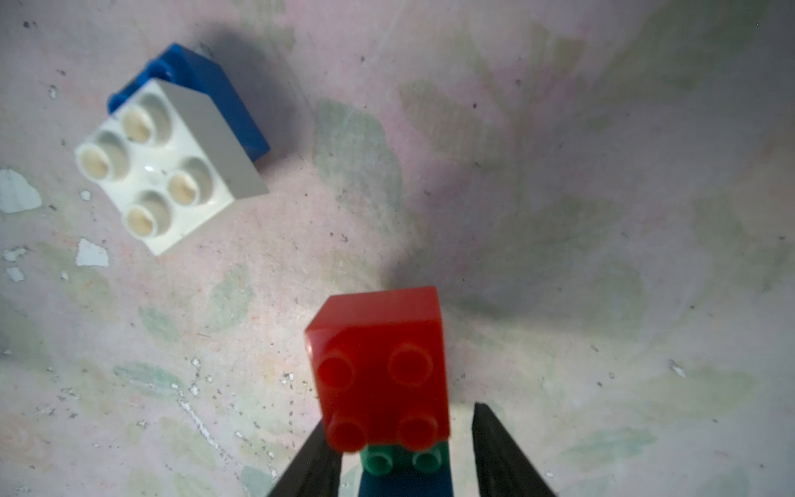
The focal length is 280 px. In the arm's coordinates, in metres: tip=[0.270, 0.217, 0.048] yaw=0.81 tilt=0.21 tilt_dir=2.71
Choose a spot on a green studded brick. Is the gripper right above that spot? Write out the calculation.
Green studded brick: pixel (404, 461)
Spot straight below the gripper: (407, 348)
Offset right in the image ≈ 0.002 m
Offset up in the image ≈ -0.013 m
Image right, in the arm's axes = (cos(yaw), sin(yaw)) = (cos(0.81), sin(0.81)) = (0.689, 0.724)
Image up, in the arm's axes = (-sin(yaw), cos(yaw)) = (-0.724, 0.689)
Move = offset right × image right + offset up × image up = 0.002 × (0.689, 0.724) + (-0.013) × (-0.724, 0.689) = (0.011, -0.008) m
Target = tip + move = (0.270, 0.217) + (0.011, -0.008) = (0.281, 0.209) m
Length of the move = √(0.011² + (-0.008)²) = 0.014 m
Lined up (within 0.02 m)? 0.014 < 0.02, so yes
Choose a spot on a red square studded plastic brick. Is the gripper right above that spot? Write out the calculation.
Red square studded plastic brick: pixel (378, 370)
Spot straight below the gripper: (407, 348)
Offset right in the image ≈ -0.003 m
Offset up in the image ≈ 0.034 m (as if seen from straight overhead; perspective puts the point's pixel below the landing spot)
Image right, in the arm's axes = (cos(yaw), sin(yaw)) = (cos(0.81), sin(0.81)) = (0.689, 0.724)
Image up, in the arm's axes = (-sin(yaw), cos(yaw)) = (-0.724, 0.689)
Move = offset right × image right + offset up × image up = -0.003 × (0.689, 0.724) + 0.034 × (-0.724, 0.689) = (-0.027, 0.021) m
Target = tip + move = (0.270, 0.217) + (-0.027, 0.021) = (0.243, 0.238) m
Length of the move = √((-0.027)² + 0.021²) = 0.034 m
Lined up (within 0.02 m)? 0.034 ≥ 0.02, so no
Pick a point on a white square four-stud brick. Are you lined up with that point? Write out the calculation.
White square four-stud brick: pixel (158, 168)
Spot straight below the gripper: (407, 348)
Offset right in the image ≈ -0.065 m
Offset up in the image ≈ 0.075 m
Image right, in the arm's axes = (cos(yaw), sin(yaw)) = (cos(0.81), sin(0.81)) = (0.689, 0.724)
Image up, in the arm's axes = (-sin(yaw), cos(yaw)) = (-0.724, 0.689)
Move = offset right × image right + offset up × image up = -0.065 × (0.689, 0.724) + 0.075 × (-0.724, 0.689) = (-0.099, 0.005) m
Target = tip + move = (0.270, 0.217) + (-0.099, 0.005) = (0.171, 0.222) m
Length of the move = √((-0.099)² + 0.005²) = 0.099 m
Lined up (within 0.02 m)? 0.099 ≥ 0.02, so no
